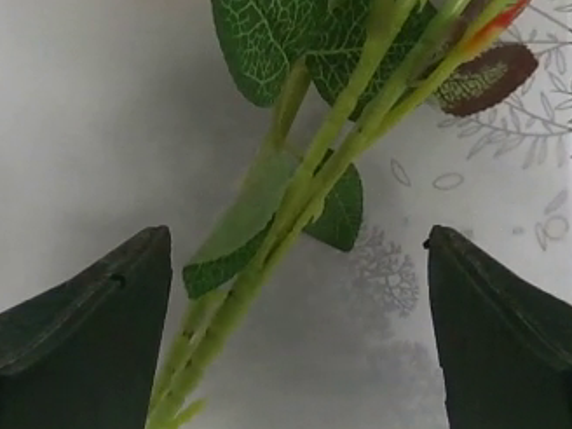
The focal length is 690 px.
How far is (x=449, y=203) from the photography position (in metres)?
0.17

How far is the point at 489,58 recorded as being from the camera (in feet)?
0.49

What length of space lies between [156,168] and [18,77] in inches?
1.58

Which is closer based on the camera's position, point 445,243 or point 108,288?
point 108,288

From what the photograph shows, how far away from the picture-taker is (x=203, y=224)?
0.17 m

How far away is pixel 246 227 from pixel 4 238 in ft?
0.24

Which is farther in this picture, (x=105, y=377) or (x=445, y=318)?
(x=445, y=318)

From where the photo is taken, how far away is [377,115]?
0.14 metres

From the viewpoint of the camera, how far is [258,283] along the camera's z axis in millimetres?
153

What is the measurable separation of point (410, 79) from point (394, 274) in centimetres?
5.8

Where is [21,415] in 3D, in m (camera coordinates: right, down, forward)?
(-0.028, 0.021, 0.075)

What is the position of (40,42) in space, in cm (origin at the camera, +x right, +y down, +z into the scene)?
(-6.0, -4.2, 16.5)

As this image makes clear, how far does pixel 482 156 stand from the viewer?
16.8 cm

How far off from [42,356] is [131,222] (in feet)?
0.31

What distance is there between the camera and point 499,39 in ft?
0.53

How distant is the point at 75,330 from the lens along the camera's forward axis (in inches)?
3.62

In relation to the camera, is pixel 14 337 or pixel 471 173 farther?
pixel 471 173

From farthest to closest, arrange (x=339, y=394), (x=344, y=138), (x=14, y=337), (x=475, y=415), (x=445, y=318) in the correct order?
1. (x=339, y=394)
2. (x=344, y=138)
3. (x=445, y=318)
4. (x=475, y=415)
5. (x=14, y=337)

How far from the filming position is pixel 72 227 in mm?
175

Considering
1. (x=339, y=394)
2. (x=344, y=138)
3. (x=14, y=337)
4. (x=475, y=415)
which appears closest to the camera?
(x=14, y=337)

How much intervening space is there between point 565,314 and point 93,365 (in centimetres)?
6.7

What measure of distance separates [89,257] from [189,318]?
3.8 cm

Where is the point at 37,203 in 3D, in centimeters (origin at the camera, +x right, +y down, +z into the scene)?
(-6.2, -0.3, 17.4)
